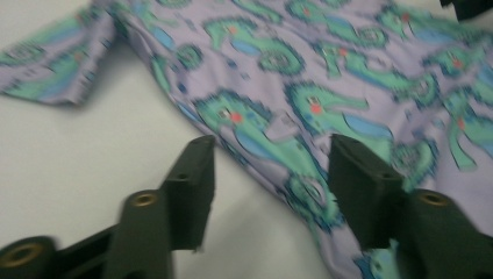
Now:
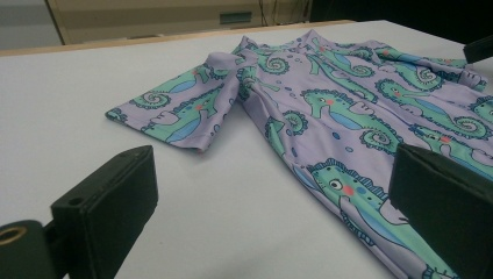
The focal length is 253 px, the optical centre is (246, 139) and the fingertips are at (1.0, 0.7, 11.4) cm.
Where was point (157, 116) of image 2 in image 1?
[26, 74]
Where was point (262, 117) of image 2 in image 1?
[147, 56]
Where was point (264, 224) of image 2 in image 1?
[141, 166]
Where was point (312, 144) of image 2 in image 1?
[204, 77]
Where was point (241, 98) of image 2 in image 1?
[125, 37]
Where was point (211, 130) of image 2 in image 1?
[80, 79]
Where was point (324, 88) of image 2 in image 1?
[228, 16]
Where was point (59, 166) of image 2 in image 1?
out of view
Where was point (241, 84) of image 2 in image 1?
[117, 21]
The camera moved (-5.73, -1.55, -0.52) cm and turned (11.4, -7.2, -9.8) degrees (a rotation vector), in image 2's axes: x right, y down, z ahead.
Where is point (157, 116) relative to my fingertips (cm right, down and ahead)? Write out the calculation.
Same point in image 1: (26, 74)
Lens distortion: small
With the camera's turn undone = (26, 74) rotated by (-11.4, 7.2, 9.8) degrees = (92, 100)
Disparity in x = 92 − 157 = -65 px
Pixels from centre = 92 − 246 = -154 px
Depth = (focal length × move right − pixels from centre × move ahead) ÷ disparity = (253 × (-5.73) − (-154) × (-0.52)) ÷ (-65) = (-1449.69 − 80.08) ÷ (-65) = -1529.77 ÷ (-65) = 23.5 cm
Right of the camera = (x − centre x) × depth ÷ focal length = (157 − 246) × 23.5 ÷ 253 = -8.3 cm
Down from the camera = (y − centre y) × depth ÷ focal length = (116 − 139) × 23.5 ÷ 253 = -2.1 cm
Offset = (right, down, depth) − fingertips = (-8.3, -2.1, 23.5) − (1.0, 0.7, 11.4) = (-9.3, -2.8, 12.1) cm
Between the fingers? no
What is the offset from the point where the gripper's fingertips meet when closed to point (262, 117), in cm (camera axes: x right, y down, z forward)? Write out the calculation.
Same point in image 1: (147, 56)
Lens distortion: small
With the camera's turn undone = (147, 56) rotated by (-11.4, 7.2, 9.8) degrees = (196, 99)
Disparity in x = 196 − 262 = -66 px
Pixels from centre = 196 − 246 = -50 px
Depth = (focal length × move right − pixels from centre × move ahead) ÷ disparity = (253 × (-5.73) − (-50) × (-0.52)) ÷ (-66) = (-1449.69 − 26) ÷ (-66) = -1475.69 ÷ (-66) = 22.4 cm
Right of the camera = (x − centre x) × depth ÷ focal length = (262 − 246) × 22.4 ÷ 253 = 1.4 cm
Down from the camera = (y − centre y) × depth ÷ focal length = (117 − 139) × 22.4 ÷ 253 = -1.9 cm
Offset = (right, down, depth) − fingertips = (1.4, -1.9, 22.4) − (1.0, 0.7, 11.4) = (0.4, -2.6, 11.0) cm
Between the fingers? no
